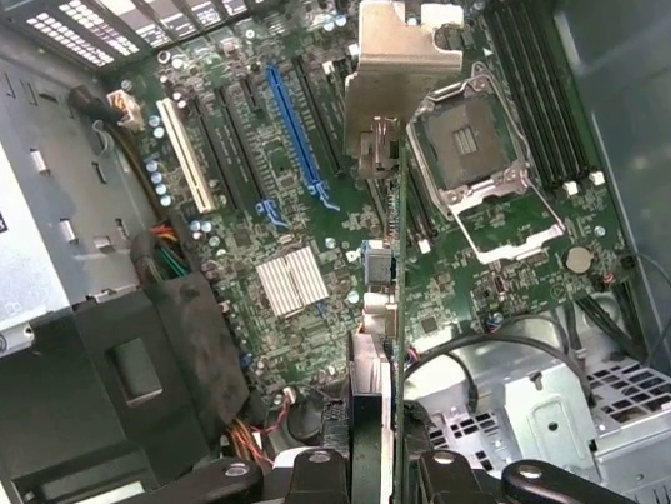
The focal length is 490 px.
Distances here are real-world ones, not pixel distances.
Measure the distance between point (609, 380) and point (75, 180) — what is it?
0.389m

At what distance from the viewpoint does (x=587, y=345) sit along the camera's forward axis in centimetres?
38.9

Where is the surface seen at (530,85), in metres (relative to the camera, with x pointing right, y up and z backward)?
(0.144, 0.122, -0.361)

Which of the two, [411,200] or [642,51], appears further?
[411,200]

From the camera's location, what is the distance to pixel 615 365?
380 millimetres

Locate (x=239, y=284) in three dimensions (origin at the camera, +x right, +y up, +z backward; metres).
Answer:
(-0.074, -0.025, -0.379)

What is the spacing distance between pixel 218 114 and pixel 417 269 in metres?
0.190

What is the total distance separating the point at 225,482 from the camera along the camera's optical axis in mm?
92

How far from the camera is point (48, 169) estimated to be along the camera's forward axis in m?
0.262

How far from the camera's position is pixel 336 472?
9.7cm

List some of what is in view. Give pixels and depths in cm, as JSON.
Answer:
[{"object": "processor socket", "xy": [475, 150], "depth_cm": 36.5}]

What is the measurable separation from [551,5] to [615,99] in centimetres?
8.8

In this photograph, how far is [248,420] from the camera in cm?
34.5

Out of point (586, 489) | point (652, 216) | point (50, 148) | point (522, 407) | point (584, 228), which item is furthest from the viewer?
point (584, 228)

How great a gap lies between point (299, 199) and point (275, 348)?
116mm

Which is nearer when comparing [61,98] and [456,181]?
[61,98]

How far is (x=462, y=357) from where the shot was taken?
15.21 inches

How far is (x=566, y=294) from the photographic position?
1.220 ft
